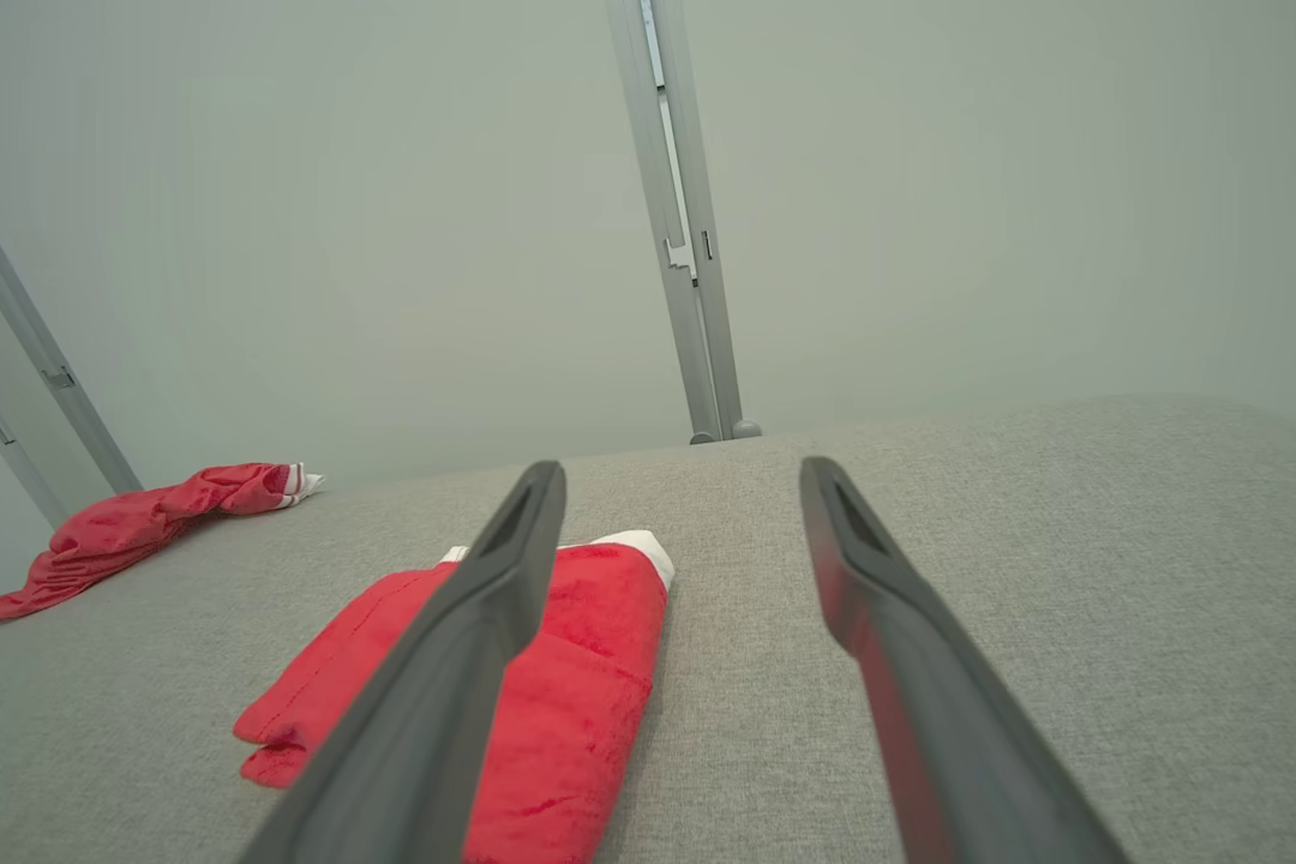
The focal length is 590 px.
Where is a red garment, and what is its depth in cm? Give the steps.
Location: (130, 523)
Edges: (129, 493), (154, 553)
Size in the image = √((154 - 129)² + (553 - 493)²) = 65 px
Physical size ≈ 5.9 cm
Distance from the camera = focal length × physical size / size in the image = 590 × 5.9 / 65 = 53.6 cm
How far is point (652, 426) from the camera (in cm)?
83.6
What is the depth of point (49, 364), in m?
0.901
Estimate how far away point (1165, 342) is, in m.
0.695
